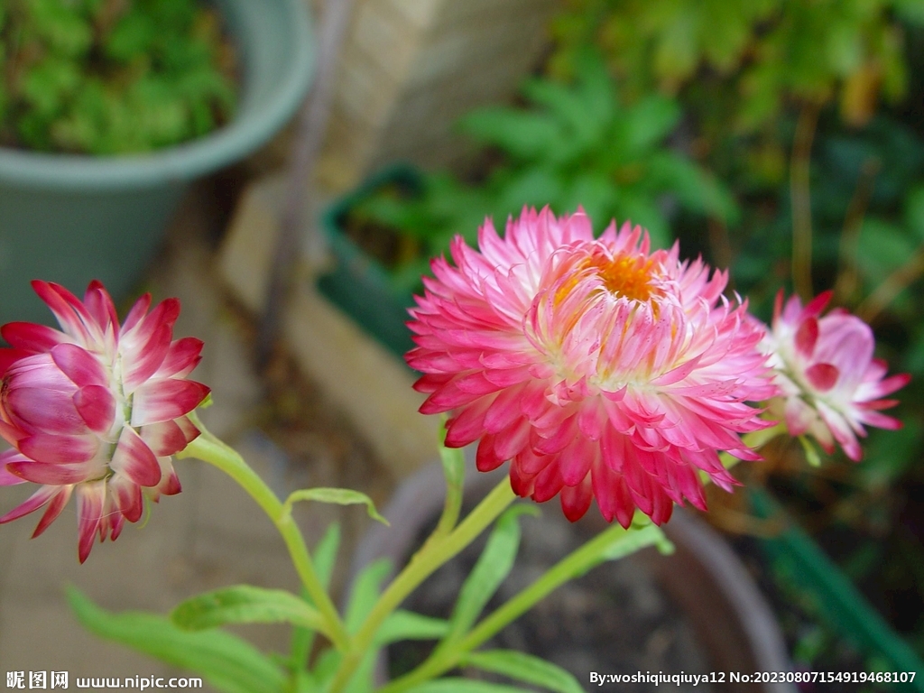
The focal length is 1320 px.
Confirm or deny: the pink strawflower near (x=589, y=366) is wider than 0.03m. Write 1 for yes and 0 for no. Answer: 1
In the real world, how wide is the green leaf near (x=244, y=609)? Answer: roughly 0.007m
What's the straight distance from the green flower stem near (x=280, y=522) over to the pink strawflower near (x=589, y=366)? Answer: roughly 0.060m
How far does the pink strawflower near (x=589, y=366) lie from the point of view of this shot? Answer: roughly 0.203m
